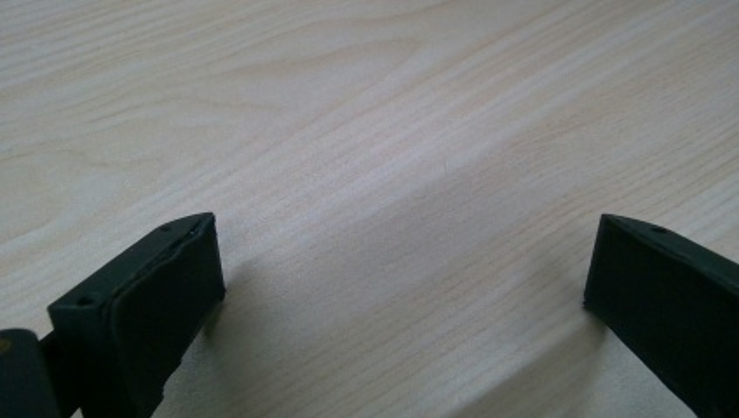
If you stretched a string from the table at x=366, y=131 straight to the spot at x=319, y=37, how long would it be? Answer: 4.6 cm.
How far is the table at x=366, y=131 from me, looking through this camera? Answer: 12.1 cm.
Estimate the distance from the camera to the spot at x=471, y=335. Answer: 9.5 cm.
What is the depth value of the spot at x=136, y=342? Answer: 6.0 cm.
